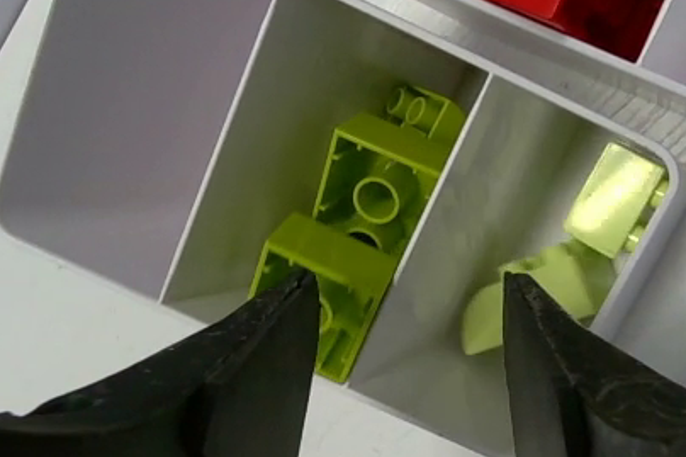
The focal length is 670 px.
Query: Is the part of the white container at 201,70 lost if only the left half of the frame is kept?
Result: no
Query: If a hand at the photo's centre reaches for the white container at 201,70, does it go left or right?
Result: left
